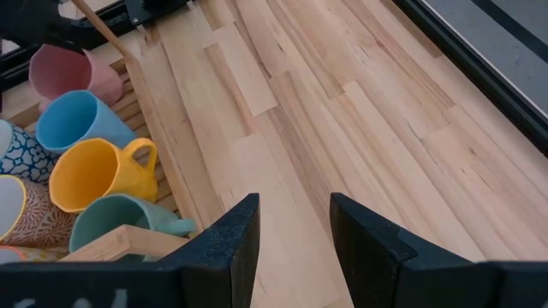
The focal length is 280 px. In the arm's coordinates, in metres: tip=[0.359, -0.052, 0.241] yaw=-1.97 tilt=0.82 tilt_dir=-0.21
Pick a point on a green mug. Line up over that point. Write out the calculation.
Green mug: at (116, 210)
Spot straight below the gripper: (321, 259)
Offset right in the image ≈ -0.221 m
Offset up in the image ≈ 0.048 m
Image right, in the arm's axes = (cos(yaw), sin(yaw)) = (cos(-1.97), sin(-1.97)) = (-0.389, -0.921)
Image up, in the arm's axes = (-sin(yaw), cos(yaw)) = (0.921, -0.389)
Move = offset right * image right + offset up * image up = -0.221 * (-0.389, -0.921) + 0.048 * (0.921, -0.389) = (0.130, 0.185) m
New position = tip + move = (0.359, -0.052) + (0.130, 0.185) = (0.489, 0.133) m
Distance to move = sqrt(0.130^2 + 0.185^2) = 0.226 m
Lined up before moving (within 0.02 m)? 0.226 >= 0.02, so no
